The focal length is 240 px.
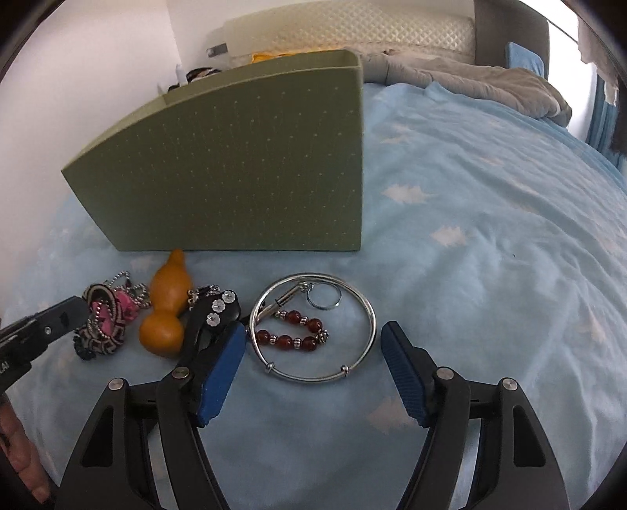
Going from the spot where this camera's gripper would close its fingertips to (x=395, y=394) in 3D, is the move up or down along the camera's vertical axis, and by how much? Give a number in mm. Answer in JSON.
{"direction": "down", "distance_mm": 23}

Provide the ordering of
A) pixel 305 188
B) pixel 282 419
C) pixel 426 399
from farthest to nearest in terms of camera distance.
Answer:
pixel 305 188 > pixel 282 419 > pixel 426 399

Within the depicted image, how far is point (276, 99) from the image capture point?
79 mm

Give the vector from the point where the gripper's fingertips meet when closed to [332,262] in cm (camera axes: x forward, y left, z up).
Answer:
(1.5, -1.1, 3.6)

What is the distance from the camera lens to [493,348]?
9.2 centimetres

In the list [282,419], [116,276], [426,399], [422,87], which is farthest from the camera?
[422,87]

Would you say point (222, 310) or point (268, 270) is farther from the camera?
point (268, 270)

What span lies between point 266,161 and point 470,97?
2.051 ft

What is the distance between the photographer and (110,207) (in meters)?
0.136

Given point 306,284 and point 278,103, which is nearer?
point 278,103

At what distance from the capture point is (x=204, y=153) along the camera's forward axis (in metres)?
0.101

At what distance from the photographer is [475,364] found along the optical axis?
0.090 meters

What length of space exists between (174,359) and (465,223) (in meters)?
0.211

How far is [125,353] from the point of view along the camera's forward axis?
113 millimetres

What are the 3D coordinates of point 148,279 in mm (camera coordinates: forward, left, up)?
(154, 124, -13)

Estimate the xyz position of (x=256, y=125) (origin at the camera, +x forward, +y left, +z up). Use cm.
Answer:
(8.8, 2.3, 5.8)

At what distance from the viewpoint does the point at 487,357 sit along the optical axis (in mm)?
90

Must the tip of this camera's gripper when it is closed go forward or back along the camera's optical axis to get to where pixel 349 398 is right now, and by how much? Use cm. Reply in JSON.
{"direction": "back", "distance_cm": 3.4}

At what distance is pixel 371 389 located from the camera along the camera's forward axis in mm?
96

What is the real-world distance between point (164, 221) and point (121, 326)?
0.255ft

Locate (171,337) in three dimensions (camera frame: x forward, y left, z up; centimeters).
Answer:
(10.1, 6.9, -3.7)

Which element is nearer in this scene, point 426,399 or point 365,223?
point 426,399

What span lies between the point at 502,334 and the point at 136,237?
26.4cm

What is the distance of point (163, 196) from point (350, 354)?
0.139 metres

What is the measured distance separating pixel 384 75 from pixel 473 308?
0.594 metres

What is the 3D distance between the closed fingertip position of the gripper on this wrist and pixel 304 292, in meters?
0.021

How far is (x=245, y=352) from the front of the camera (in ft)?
0.374
